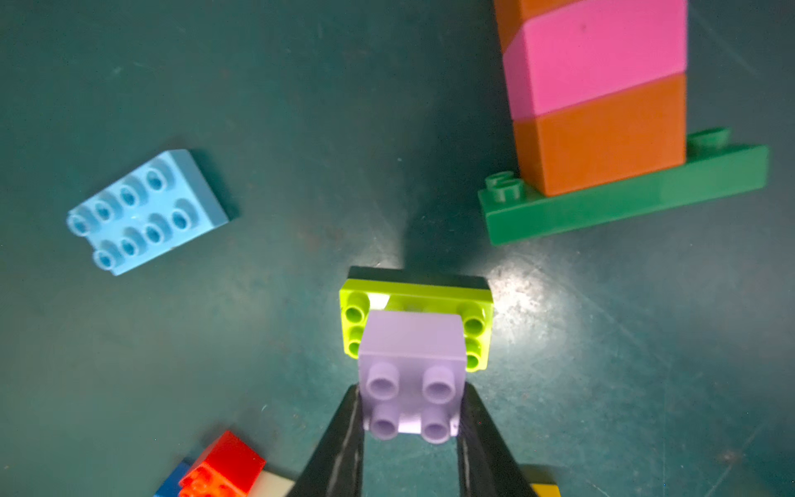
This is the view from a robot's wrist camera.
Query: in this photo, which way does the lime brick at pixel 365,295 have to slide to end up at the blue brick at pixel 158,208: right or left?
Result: left
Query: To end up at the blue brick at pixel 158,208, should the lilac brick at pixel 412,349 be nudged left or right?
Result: left
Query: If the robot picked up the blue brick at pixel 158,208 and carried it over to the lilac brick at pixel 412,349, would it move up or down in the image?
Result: down
